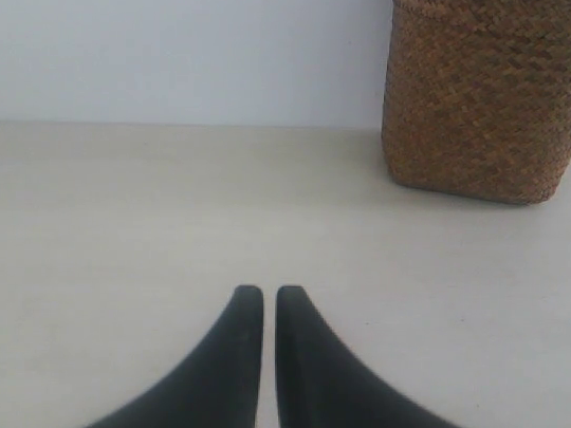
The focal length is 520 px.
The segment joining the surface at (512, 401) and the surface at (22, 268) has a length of 37.3 centimetres.
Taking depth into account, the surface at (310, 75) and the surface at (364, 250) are 27.6 centimetres apart.
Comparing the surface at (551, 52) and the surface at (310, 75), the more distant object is the surface at (310, 75).
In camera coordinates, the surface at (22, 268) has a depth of 42.1 centimetres.
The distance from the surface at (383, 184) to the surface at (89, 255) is 30.9 centimetres.
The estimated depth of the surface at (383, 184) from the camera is 56.9 centimetres.
